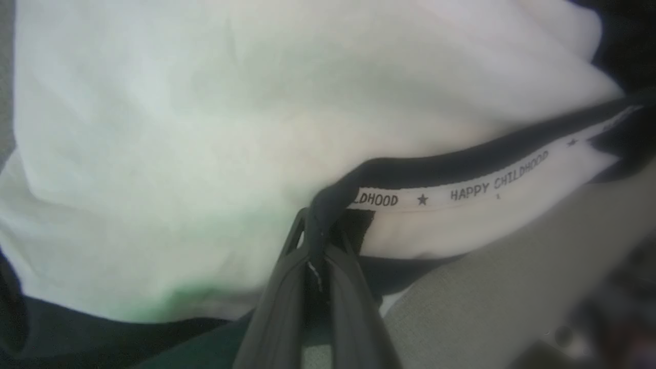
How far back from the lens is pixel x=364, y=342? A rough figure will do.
about 2 inches
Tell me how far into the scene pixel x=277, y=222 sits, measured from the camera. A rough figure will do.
about 4 inches
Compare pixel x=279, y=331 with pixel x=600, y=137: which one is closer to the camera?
pixel x=279, y=331
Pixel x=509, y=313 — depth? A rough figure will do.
about 5 inches
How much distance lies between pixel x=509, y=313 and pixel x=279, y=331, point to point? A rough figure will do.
about 5 inches
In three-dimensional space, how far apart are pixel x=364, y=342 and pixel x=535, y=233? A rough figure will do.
about 5 inches
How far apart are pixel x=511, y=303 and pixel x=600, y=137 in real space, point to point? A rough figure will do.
about 4 inches
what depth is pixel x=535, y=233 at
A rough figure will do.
about 5 inches
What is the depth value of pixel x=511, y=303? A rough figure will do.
about 5 inches
